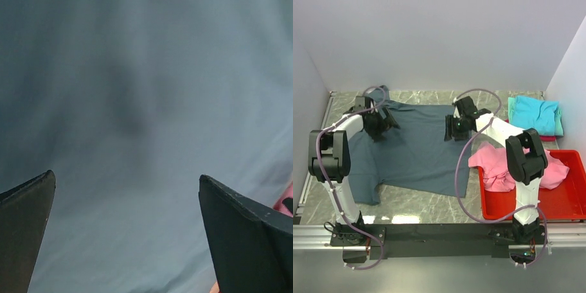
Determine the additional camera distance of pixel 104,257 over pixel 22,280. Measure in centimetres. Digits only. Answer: 13.7
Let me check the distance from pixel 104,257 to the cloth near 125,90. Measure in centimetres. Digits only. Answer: 16.6
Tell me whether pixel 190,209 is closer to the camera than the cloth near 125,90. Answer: No
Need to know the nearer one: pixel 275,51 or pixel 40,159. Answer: pixel 40,159
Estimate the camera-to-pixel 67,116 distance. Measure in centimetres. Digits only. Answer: 15.2
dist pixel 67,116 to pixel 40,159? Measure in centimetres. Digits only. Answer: 3.3
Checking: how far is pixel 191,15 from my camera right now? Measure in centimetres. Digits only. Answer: 17.0
